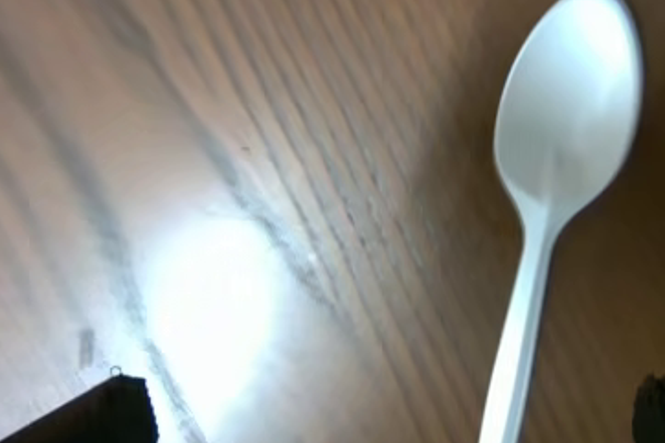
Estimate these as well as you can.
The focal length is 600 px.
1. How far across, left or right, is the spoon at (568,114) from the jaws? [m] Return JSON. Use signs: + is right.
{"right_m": 0.05}
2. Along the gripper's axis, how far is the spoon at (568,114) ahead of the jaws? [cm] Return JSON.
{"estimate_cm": 9}
